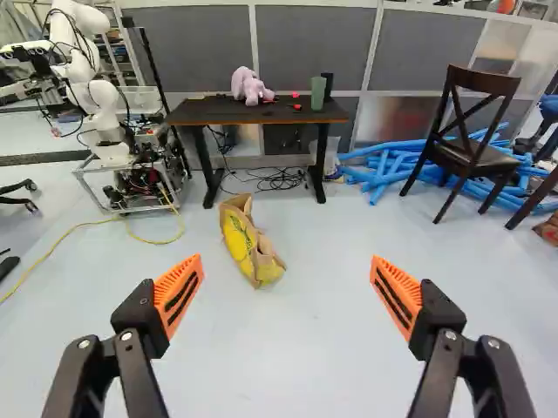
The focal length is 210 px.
Of the purple plush toy at column 249, row 86 and the surface at column 255, row 241, nearest the camera position is the surface at column 255, row 241.
In camera coordinates, the dark table at column 205, row 111 has a depth of 1.28 m.
From the look of it, the green cup at column 317, row 93 is 1.26 m from the camera.
Between the purple plush toy at column 249, row 86 and the green cup at column 317, row 93, the distance is 0.45 m.
Comparing how far the surface at column 115, row 195 and the surface at column 474, row 122 are from the camera, the nearer is the surface at column 115, row 195.
Along the camera's viewing axis, the surface at column 143, row 381 is 0.09 m out.
Checking the surface at column 136, row 249 against the surface at column 423, row 300, the one with less depth is the surface at column 423, row 300.
Straight-line distance, the surface at column 115, row 195 to the dark table at column 205, row 111: 0.83 m.
